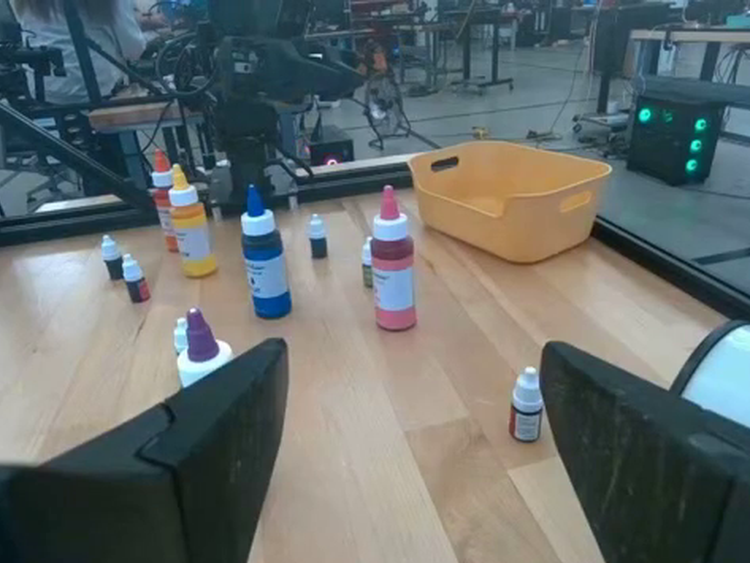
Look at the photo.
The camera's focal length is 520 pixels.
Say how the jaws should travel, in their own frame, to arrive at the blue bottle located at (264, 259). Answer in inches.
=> Go 3.8 in left, 3.1 in down and 12.4 in forward.
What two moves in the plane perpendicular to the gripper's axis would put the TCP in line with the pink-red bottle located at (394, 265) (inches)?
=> It's 0.4 in right and 2.9 in down.
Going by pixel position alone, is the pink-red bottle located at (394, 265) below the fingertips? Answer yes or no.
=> No.
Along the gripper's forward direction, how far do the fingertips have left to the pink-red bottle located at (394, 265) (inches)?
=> 11.2 in from the fingertips.
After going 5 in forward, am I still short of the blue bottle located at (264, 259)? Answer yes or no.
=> yes
